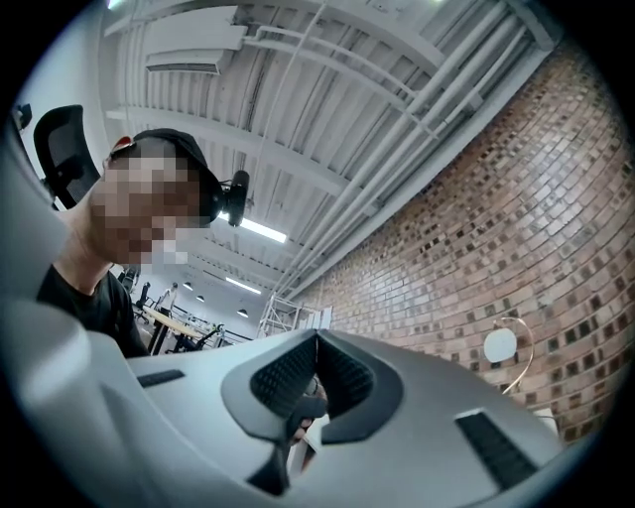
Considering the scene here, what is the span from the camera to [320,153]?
1622mm

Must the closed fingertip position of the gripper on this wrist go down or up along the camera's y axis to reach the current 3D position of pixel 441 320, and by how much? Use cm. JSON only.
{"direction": "down", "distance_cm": 31.7}

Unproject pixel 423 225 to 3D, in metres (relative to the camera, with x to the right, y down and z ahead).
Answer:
(0.826, -0.219, 1.028)

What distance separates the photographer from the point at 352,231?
2386mm

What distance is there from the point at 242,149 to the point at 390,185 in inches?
74.51

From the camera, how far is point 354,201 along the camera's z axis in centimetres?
159.5

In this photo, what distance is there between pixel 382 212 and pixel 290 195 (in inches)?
53.56

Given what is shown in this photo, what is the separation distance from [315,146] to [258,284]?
4143 millimetres

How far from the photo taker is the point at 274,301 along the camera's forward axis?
2919 mm

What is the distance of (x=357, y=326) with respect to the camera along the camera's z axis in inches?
49.71

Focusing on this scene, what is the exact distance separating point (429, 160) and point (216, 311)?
5.620 metres

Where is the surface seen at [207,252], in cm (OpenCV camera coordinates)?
(-306.6, -3.1, 362.9)

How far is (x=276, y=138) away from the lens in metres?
1.537

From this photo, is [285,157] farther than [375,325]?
Yes

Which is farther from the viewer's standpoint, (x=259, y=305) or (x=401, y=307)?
(x=259, y=305)

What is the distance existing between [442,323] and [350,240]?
1.630m

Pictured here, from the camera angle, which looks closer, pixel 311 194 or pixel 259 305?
pixel 311 194

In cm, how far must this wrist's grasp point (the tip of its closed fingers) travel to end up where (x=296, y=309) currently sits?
332.1

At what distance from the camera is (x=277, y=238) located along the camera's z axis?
2.167m

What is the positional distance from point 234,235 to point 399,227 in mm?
3378

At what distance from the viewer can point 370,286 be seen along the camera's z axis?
136.0cm

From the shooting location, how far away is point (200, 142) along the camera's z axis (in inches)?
61.83

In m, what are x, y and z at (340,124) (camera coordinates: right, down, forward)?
(0.245, -1.392, 1.311)

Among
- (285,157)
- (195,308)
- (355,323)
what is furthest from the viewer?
(195,308)

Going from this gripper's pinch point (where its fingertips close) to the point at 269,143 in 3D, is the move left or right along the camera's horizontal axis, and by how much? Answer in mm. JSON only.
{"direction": "left", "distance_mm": 586}

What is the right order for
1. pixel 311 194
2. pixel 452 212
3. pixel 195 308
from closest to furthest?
pixel 452 212 → pixel 311 194 → pixel 195 308

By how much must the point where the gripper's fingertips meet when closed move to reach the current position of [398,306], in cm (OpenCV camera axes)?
(58.4, 32.5, 86.4)
